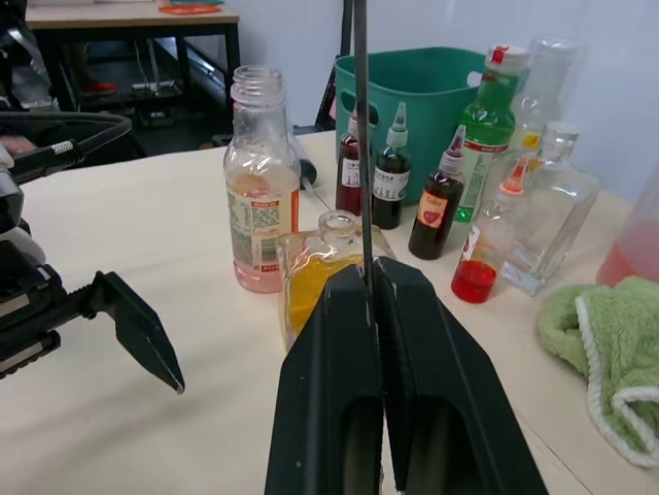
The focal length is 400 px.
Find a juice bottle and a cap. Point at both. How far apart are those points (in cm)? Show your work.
Juice bottle: at (488, 119), depth ≈ 42.3 cm
Cap: at (507, 59), depth ≈ 39.3 cm
Offset in the image plane ≈ 5.0 cm
Depth offset = 42.3 - 39.3 = 3.0 cm
Total distance = sqrt(offset in the image plane^2 + depth offset^2) = sqrt(5.0^2 + 3.0^2) = 5.8 cm
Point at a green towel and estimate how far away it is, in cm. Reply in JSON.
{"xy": [602, 329], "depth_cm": 29.9}
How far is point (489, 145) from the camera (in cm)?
43.3
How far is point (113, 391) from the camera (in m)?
0.290
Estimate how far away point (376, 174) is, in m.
0.441
